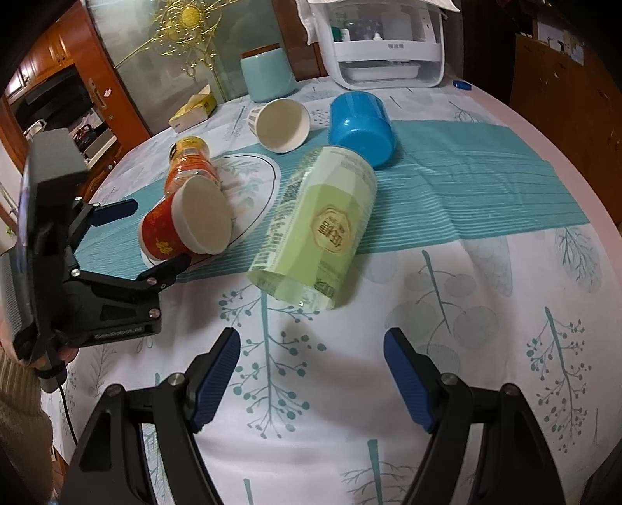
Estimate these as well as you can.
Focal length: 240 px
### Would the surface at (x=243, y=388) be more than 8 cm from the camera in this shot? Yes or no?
yes

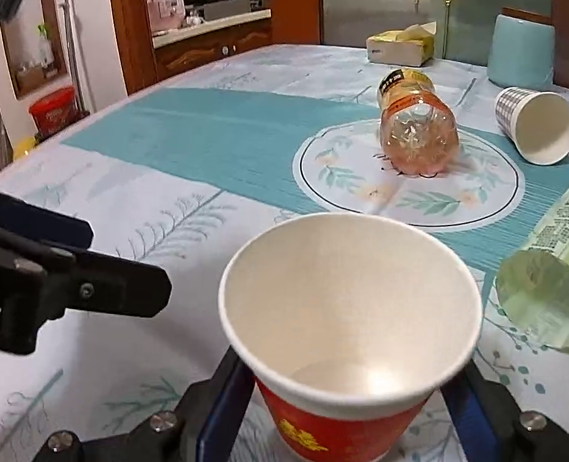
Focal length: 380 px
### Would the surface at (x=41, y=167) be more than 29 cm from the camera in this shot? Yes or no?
yes

